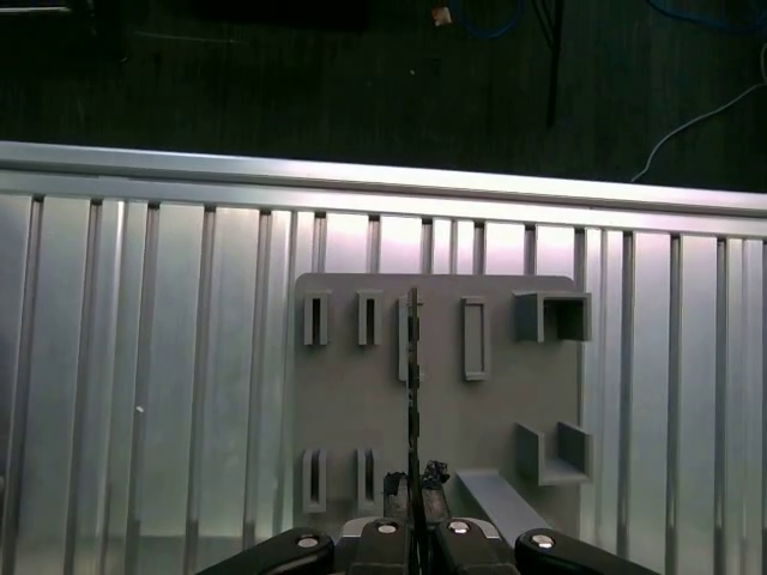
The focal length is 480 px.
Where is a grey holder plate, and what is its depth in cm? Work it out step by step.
Location: (499, 358)
Opposite edges: (297, 403), (578, 404)
Span in the image = √((578 - 297)² + (404 - 403)²) = 281 px
Physical span ≈ 20.6 cm
Distance from the camera = focal length × physical span / span in the image = 480 × 20.6 / 281 = 35.2 cm
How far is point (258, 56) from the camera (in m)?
1.167
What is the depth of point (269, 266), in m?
0.342
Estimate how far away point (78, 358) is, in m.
0.327
